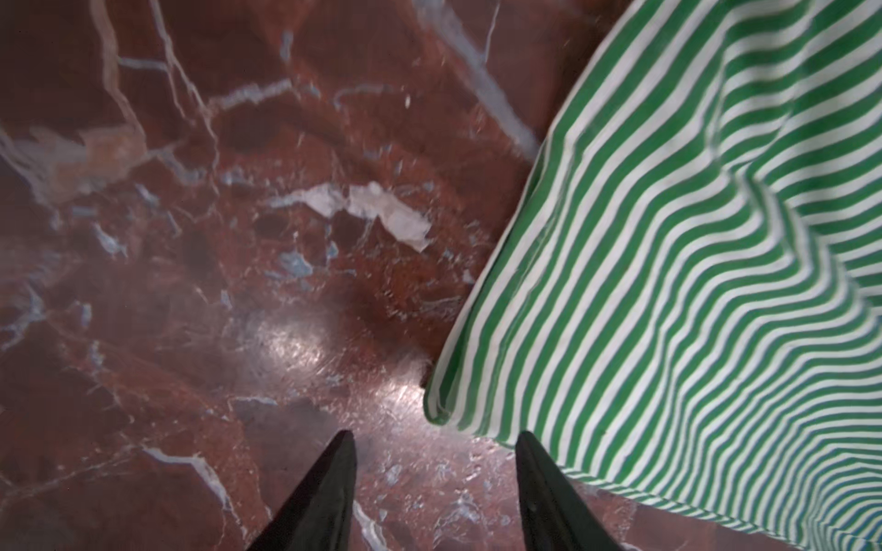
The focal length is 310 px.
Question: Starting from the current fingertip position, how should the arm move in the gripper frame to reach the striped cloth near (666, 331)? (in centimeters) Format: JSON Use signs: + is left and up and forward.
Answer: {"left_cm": -10.0, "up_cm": 0.7, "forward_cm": 4.7}

